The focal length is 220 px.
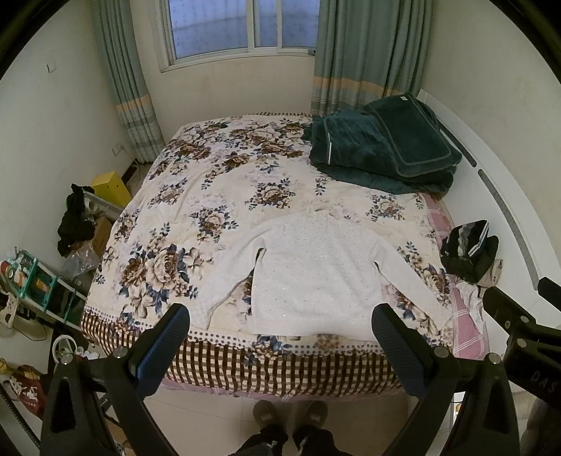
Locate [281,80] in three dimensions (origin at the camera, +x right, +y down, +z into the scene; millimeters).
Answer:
(6, -1245, 1568)

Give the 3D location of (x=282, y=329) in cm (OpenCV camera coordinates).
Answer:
(0.8, 32.8, 66.8)

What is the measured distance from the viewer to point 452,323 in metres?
0.645

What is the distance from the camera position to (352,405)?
0.830 m

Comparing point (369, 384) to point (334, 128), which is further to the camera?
point (334, 128)

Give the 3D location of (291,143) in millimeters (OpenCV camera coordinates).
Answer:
(66, -530, 1316)

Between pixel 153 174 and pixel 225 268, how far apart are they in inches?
33.46

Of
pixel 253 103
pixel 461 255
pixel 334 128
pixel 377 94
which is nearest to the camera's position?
pixel 461 255

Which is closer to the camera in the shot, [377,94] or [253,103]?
[377,94]

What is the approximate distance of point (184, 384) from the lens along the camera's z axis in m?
0.587

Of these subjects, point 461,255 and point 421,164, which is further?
point 421,164

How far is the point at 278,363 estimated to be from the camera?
601 millimetres

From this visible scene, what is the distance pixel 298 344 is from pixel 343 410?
2.105 feet

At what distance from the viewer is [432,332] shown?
63.8 cm

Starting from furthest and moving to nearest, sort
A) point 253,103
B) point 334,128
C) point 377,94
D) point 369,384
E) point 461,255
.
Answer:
1. point 253,103
2. point 377,94
3. point 334,128
4. point 461,255
5. point 369,384

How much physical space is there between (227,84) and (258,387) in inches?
81.18

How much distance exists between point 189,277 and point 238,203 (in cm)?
41.5

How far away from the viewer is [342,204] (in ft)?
3.401

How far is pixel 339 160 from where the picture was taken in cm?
109.3

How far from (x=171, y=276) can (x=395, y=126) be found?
1.364 m

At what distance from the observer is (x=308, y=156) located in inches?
48.78

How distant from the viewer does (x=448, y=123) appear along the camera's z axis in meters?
1.045

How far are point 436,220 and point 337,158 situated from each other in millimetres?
647
